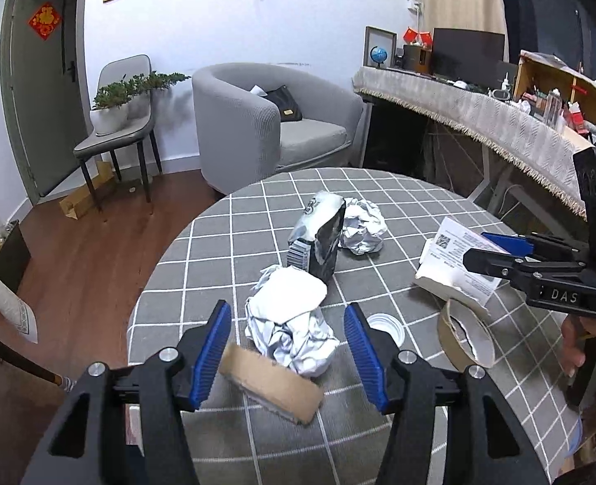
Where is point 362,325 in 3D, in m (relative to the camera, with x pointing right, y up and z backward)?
(0.026, -0.033, -0.096)

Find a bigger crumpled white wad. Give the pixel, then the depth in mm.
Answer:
[292,323], 111 mm

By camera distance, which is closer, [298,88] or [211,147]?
[211,147]

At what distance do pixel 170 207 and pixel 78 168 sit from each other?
1.555 meters

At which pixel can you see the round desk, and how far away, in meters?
(370, 443), 0.109 meters

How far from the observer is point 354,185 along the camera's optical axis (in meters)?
0.337

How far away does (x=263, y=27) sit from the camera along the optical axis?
41.43 inches

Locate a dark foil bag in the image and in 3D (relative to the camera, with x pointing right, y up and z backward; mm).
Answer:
(321, 237), at (13, 3, -138)

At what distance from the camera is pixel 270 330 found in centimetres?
11.6

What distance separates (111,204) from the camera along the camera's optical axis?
1.173m

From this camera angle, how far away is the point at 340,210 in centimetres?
15.6

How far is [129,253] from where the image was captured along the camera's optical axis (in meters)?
0.909

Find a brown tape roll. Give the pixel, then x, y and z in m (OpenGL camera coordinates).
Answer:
(273, 385), at (-0.011, -0.068, -0.106)

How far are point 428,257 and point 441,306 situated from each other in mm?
45

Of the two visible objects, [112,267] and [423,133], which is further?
[423,133]

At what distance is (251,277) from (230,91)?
79.0cm

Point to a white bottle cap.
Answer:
(386,328)

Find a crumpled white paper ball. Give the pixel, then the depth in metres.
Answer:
[364,227], 0.212 metres

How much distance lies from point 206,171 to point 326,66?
39.42 inches

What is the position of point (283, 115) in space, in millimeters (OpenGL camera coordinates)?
(-65, 642, -1172)

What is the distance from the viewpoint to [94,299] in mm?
709

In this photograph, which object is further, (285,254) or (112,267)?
(112,267)

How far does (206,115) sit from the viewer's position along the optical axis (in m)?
0.881
